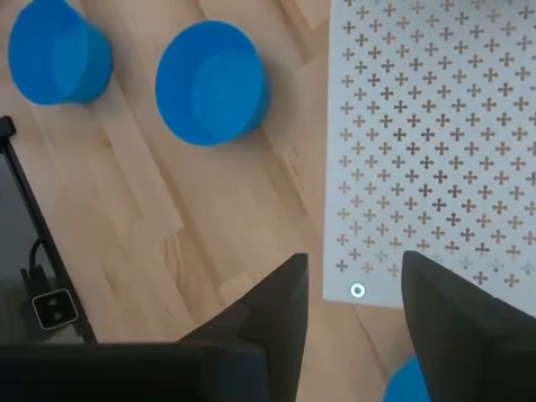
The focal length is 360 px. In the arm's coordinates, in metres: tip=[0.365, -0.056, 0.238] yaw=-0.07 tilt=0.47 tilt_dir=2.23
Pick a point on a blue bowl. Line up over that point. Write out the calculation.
Blue bowl: at (212, 82)
Spot straight below the gripper: (400, 233)
Error right in the picture: about -0.215 m
Error up in the picture: about 0.146 m
Picture right, in the arm's axes = (cos(yaw), sin(yaw)) = (cos(-0.07), sin(-0.07)) = (0.998, -0.070)
Picture up, in the arm's axes = (-sin(yaw), cos(yaw)) = (0.070, 0.998)
Move = error right * picture right + error up * picture up = -0.215 * (0.998, -0.070) + 0.146 * (0.070, 0.998) = (-0.204, 0.161) m
Goal = tip + move = (0.365, -0.056) + (-0.204, 0.161) = (0.161, 0.105) m
Distance to move = sqrt((-0.204)^2 + 0.161^2) = 0.260 m
Already lined up (within 0.02 m)? 0.260 >= 0.02, so no
